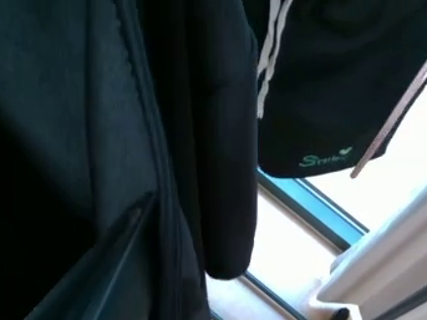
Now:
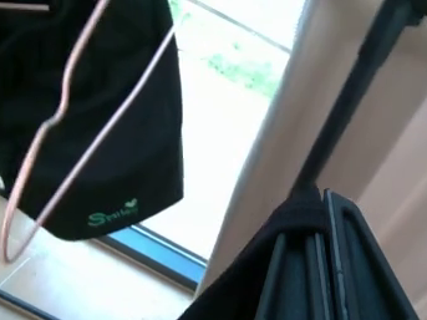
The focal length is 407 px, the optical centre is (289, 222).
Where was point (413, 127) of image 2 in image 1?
out of view
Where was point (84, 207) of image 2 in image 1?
[303, 147]
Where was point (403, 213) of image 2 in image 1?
out of view
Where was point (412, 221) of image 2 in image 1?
out of view
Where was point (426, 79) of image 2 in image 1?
out of view
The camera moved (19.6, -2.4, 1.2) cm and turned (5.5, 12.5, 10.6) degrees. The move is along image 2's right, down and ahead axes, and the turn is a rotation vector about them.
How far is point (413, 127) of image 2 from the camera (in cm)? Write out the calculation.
In image 1: out of view, so can't triangulate
Depth by eye ≈ 54.8 cm
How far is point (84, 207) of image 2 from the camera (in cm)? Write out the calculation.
In image 1: (303, 147)
Lens distortion: small
With the camera's turn undone = (303, 147) rotated by (-5.5, -12.5, -10.6) degrees = (204, 193)
Disparity in x = 204 - 84 = 120 px
Pixels from centre = 204 - 289 = -85 px
Depth = (focal length × move right - pixels from centre × move ahead) / disparity = (407 × 19.6 - (-85) × 1.2) / 120 = (7977.2 - (-102)) / 120 = 8079.2 / 120 = 67.3 cm
